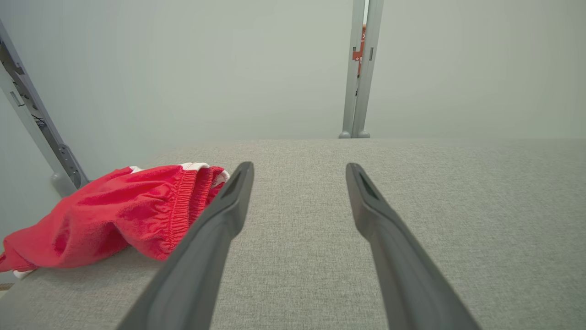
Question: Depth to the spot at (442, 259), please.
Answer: Around 0.203 m.

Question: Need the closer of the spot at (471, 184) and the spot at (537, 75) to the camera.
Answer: The spot at (471, 184).

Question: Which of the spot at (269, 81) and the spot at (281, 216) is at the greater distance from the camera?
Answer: The spot at (269, 81).

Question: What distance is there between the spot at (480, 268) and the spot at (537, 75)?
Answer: Around 0.846 m.

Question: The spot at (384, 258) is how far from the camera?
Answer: Around 0.066 m.

